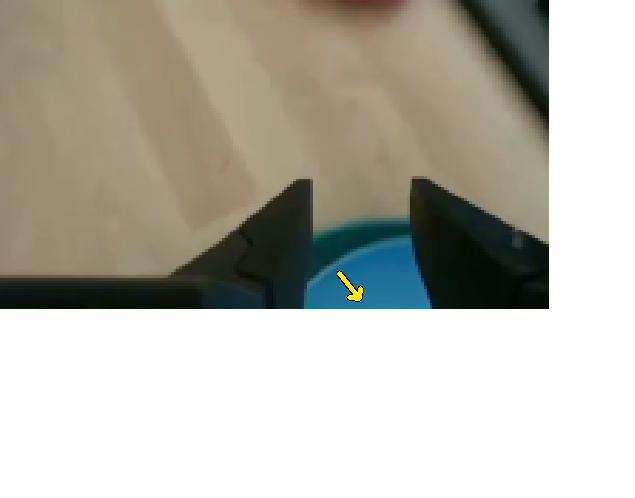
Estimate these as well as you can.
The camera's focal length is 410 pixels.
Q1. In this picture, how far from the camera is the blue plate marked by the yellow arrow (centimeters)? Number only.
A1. 25.4

